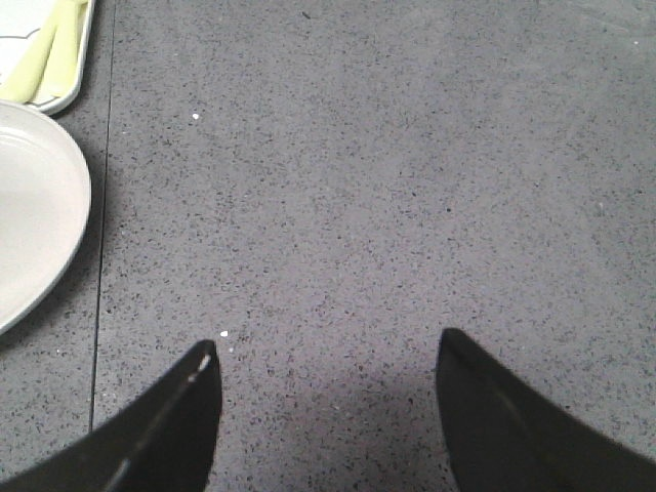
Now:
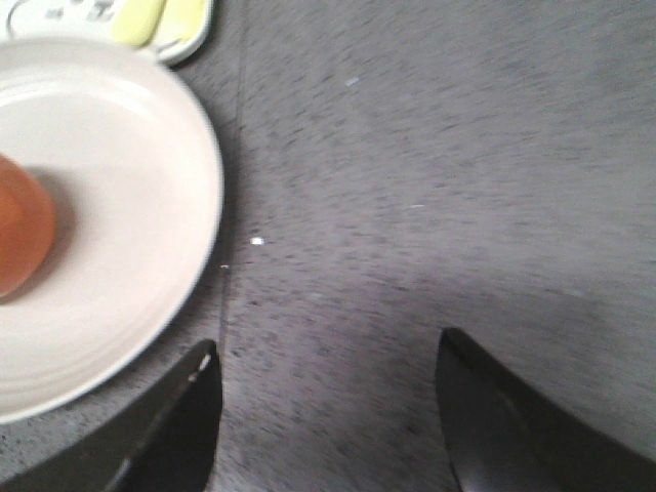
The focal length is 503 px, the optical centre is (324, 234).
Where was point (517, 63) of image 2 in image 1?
[315, 96]
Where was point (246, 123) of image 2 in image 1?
[114, 152]
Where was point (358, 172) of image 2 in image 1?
[203, 177]
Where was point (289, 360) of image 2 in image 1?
[156, 311]
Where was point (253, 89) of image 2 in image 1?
[119, 127]
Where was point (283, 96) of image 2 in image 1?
[143, 130]
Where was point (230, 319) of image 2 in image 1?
[107, 289]
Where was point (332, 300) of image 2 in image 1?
[188, 266]
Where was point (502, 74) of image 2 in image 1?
[306, 104]
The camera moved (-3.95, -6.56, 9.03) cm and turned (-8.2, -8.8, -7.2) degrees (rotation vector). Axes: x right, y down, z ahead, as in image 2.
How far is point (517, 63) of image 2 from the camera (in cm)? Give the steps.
Same point in image 1: (315, 96)
Lens distortion: small
Without the rotation = (315, 96) rotated by (8.2, 8.8, 7.2) degrees = (418, 18)
Shift in x = 418 − 517 = -99 px
Pixels from centre = 418 − 324 = 94 px
Depth = (focal length × move right − pixels from centre × move ahead) / shift = (503 × (-3.95) − 94 × 9.03) / (-99) = (-1986.85 − 848.82) / (-99) = -2835.67 / (-99) = 28.6 cm
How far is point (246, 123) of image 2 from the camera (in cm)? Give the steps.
Same point in image 1: (114, 152)
Lens distortion: small
Without the rotation = (114, 152) rotated by (8.2, 8.8, 7.2) degrees = (210, 61)
Shift in y = 61 − 123 = -62 px
Pixels from centre = 61 − 234 = -173 px
Depth = (focal length × move down − pixels from centre × move ahead) / shift = (503 × (-6.56) − (-173) × 9.03) / (-62) = (-3299.68 − (-1562.19)) / (-62) = -1737.49 / (-62) = 28.0 cm
